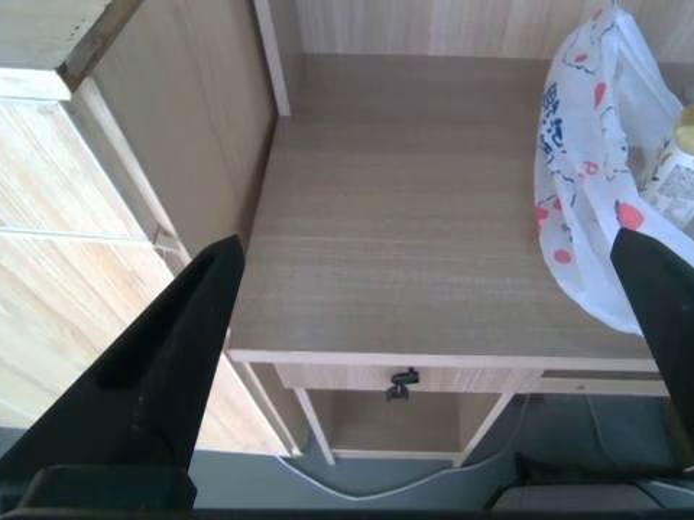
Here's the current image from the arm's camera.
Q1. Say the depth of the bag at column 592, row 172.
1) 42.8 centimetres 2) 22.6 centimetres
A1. 1

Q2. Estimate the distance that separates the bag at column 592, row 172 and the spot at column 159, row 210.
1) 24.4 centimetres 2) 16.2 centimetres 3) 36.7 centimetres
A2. 3

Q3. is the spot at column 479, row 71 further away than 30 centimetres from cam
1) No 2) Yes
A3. 2

